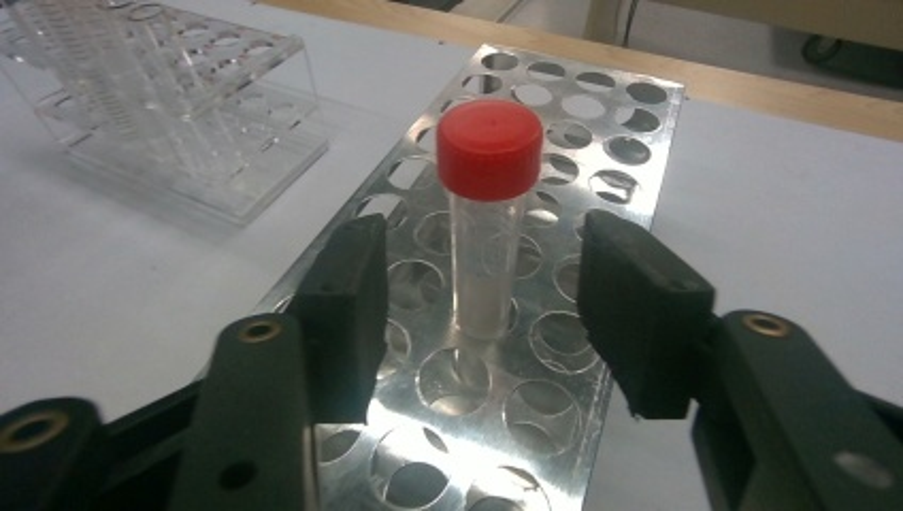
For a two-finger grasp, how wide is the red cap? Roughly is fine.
19 millimeters.
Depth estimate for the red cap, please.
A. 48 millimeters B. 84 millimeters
B
